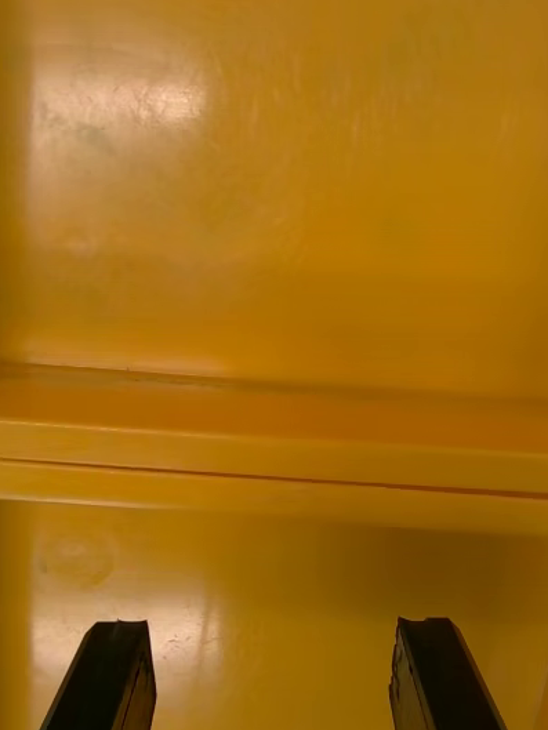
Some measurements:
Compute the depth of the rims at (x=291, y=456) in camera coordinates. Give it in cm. 19.2
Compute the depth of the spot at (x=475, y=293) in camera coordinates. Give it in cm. 24.6
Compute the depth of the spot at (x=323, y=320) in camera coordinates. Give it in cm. 24.7
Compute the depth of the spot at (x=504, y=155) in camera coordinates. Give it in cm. 23.4
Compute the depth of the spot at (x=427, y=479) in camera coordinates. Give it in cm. 19.4
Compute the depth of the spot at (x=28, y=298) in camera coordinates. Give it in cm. 24.2
